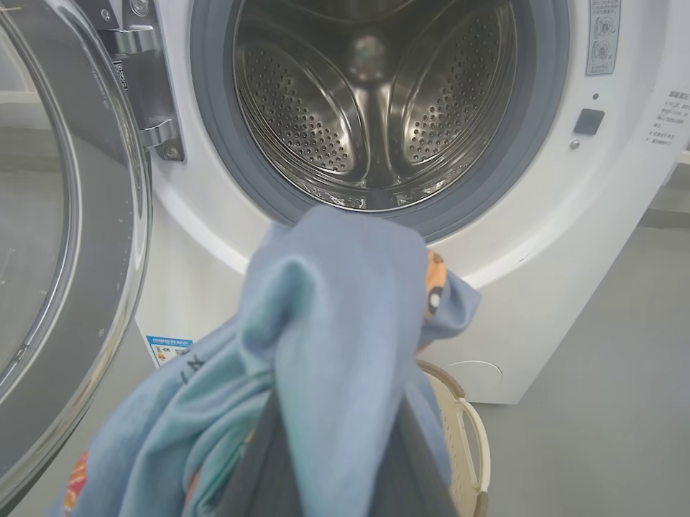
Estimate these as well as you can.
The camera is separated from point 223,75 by 28.7 cm.
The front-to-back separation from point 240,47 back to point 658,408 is 30.4 cm.
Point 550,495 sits 46.8 cm from the camera.
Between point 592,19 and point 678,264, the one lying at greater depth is point 678,264.
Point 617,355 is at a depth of 67.9 cm.
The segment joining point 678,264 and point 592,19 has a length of 105.1 cm.
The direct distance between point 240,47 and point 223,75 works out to 2.6 cm.
